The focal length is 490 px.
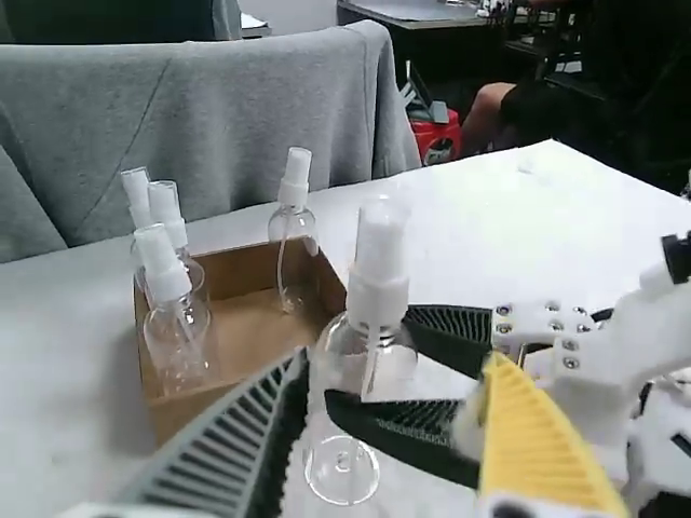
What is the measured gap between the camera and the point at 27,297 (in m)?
0.482

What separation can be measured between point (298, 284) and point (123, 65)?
0.892ft

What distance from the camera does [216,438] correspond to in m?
0.093

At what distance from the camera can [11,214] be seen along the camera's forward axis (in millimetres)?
514

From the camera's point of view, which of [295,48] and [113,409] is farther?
[295,48]

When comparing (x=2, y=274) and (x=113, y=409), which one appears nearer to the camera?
(x=113, y=409)

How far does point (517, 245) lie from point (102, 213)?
466 millimetres

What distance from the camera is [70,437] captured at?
0.346 metres

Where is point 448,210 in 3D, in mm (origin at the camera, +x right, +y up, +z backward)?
(126, 64, -604)

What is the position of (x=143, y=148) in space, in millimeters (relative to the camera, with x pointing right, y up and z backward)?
(-221, 124, -531)

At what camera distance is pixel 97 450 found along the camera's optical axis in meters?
0.337

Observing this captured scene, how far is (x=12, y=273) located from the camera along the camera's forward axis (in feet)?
1.689

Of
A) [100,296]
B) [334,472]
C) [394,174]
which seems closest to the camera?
[334,472]

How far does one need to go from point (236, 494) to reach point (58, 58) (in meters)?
0.500

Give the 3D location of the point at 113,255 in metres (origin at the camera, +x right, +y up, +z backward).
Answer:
(-0.256, 0.008, -0.538)

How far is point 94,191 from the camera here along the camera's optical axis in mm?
537

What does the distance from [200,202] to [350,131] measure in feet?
0.692

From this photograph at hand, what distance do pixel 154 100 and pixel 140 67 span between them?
0.034m

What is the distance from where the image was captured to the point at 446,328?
0.704 ft

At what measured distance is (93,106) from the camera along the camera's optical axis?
484 millimetres

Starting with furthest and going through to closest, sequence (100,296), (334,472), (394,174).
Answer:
1. (394,174)
2. (100,296)
3. (334,472)
